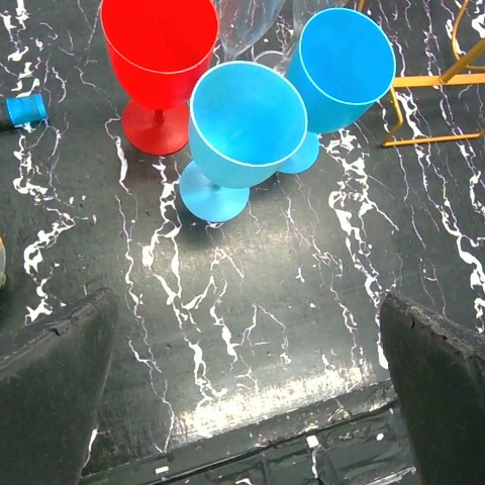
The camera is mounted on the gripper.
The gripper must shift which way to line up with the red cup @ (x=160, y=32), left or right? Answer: Left.
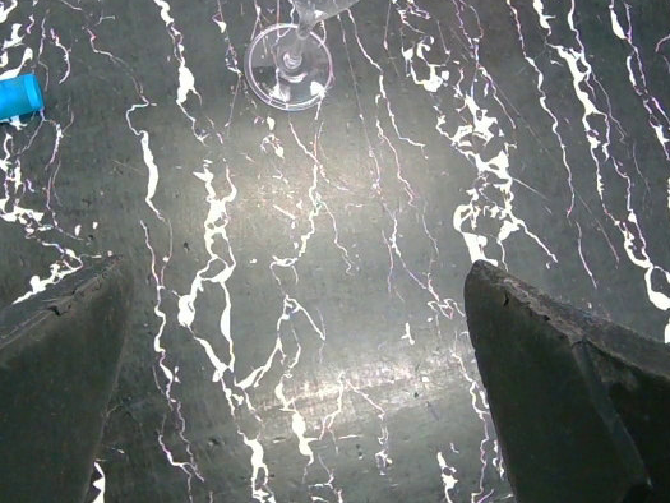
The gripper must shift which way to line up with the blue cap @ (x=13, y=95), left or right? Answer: Left.
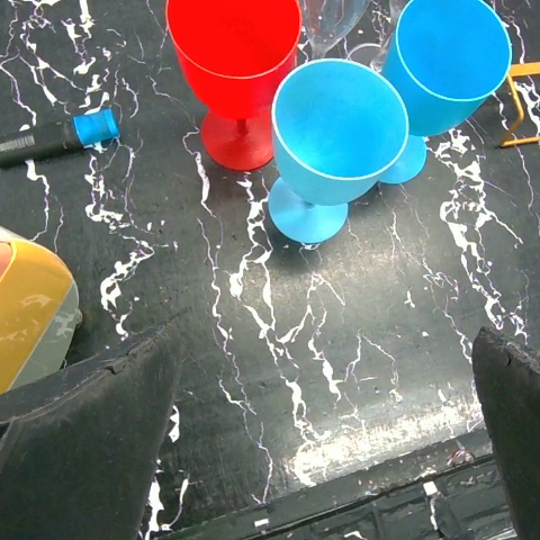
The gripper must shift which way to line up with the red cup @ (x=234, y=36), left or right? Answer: Left.
